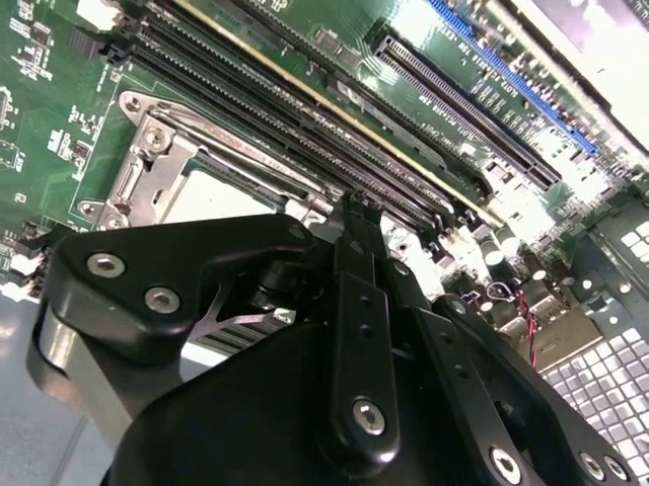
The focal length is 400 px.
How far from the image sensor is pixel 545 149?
15.7 cm

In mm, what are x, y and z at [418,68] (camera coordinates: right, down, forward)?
(30, -55, 127)

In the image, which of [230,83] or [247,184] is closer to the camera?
[230,83]

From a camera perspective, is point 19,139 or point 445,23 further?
point 19,139

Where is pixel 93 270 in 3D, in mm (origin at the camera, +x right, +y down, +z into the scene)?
(-41, 6, 71)

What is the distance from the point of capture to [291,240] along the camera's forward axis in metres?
0.110

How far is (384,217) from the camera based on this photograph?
6.95 inches

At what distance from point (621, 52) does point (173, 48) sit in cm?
12.0

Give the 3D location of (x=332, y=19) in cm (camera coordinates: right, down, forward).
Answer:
(0.3, -7.0, 12.7)

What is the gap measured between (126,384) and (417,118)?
0.127 m

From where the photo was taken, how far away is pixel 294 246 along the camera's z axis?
4.26 inches

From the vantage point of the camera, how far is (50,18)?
4.95 inches

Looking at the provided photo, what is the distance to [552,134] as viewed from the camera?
153 mm

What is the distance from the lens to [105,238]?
0.079 m

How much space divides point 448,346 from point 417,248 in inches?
4.05

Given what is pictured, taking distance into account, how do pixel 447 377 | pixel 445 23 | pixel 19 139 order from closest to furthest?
pixel 447 377 < pixel 445 23 < pixel 19 139

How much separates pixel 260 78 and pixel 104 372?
0.342ft

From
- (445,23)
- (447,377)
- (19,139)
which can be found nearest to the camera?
(447,377)

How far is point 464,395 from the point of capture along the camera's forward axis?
0.076 metres

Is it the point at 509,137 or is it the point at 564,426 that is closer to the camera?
the point at 564,426

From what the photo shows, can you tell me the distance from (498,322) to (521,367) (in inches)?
4.39

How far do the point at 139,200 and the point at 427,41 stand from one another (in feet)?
0.404

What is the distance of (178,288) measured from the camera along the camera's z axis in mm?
77
